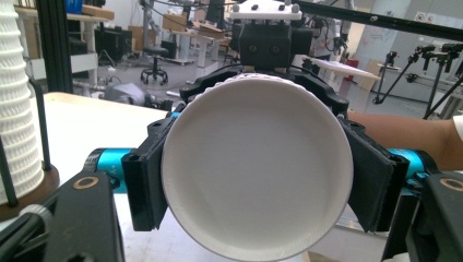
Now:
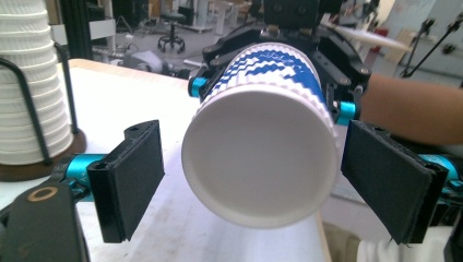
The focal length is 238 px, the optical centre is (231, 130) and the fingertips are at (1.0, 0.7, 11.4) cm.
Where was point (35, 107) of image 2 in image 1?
[3, 144]
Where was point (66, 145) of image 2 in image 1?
[35, 183]
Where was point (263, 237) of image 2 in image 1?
out of view
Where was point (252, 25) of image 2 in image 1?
[229, 68]
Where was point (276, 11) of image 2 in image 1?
[252, 51]
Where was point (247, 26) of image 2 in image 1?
[224, 69]
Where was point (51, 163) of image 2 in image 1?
[17, 203]
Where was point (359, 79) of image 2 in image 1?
[339, 108]
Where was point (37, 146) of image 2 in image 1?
[3, 186]
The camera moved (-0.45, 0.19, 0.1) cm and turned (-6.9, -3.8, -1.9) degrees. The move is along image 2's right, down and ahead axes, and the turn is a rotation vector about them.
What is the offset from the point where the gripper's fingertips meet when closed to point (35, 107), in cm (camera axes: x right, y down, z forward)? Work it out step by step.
Match in image 1: (3, 144)
Lens distortion: small
Corrected for the turn = (3, 144) rotated by (6.9, 3.8, 1.9) degrees = (31, 108)
Shift in x = 31 − 35 = -4 px, too small to triangulate
Depth ≈ 22.8 cm
Right of the camera ≈ -19.0 cm
Down from the camera ≈ -2.3 cm
Offset = (right, down, depth) − fingertips = (-19.0, -2.3, 22.8) − (1.0, 0.7, 11.4) = (-20.0, -3.0, 11.4) cm
Between the fingers? no
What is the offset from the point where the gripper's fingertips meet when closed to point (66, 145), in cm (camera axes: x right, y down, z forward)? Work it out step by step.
Match in image 1: (35, 183)
Lens distortion: small
Corrected for the turn = (35, 183) rotated by (6.9, 3.8, 1.9) degrees = (62, 146)
Shift in x = 62 − 66 = -4 px, too small to triangulate
Depth ≈ 28.3 cm
Right of the camera ≈ -19.9 cm
Down from the camera ≈ 1.8 cm
Offset = (right, down, depth) − fingertips = (-19.9, 1.8, 28.3) − (1.0, 0.7, 11.4) = (-20.9, 1.1, 16.9) cm
Between the fingers? no
